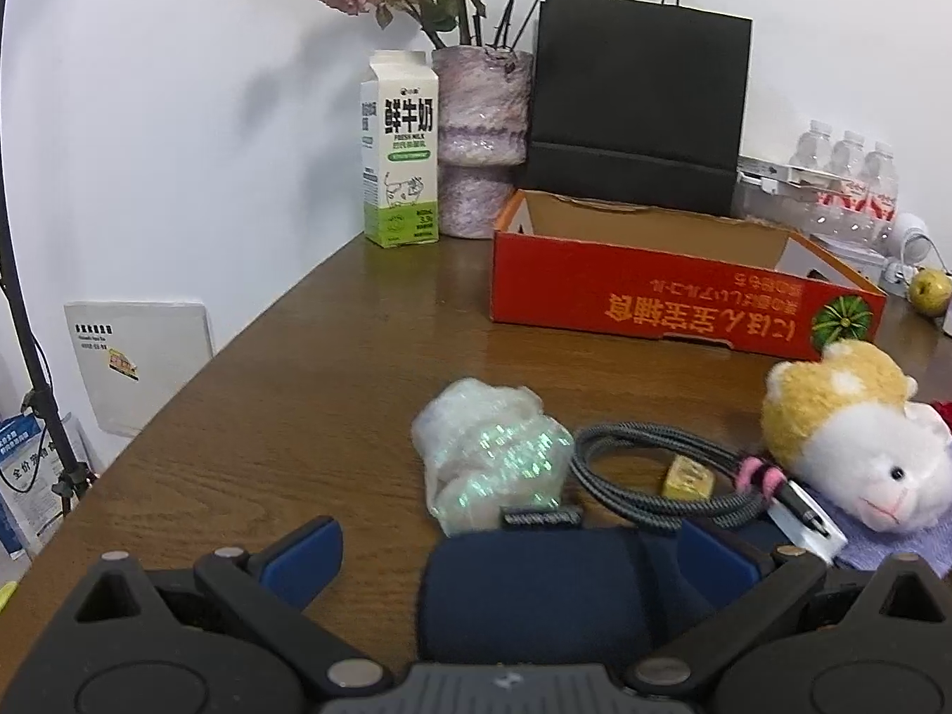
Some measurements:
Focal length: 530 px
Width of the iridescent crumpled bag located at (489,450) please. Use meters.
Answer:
0.058
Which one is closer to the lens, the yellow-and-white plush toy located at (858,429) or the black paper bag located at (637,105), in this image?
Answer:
yellow-and-white plush toy
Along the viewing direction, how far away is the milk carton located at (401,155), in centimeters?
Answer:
53.3
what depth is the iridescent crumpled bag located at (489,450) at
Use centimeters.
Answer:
19.1
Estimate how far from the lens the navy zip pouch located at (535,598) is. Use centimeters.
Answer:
15.4
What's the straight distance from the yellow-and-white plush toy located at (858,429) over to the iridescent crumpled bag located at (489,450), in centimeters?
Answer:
16.6
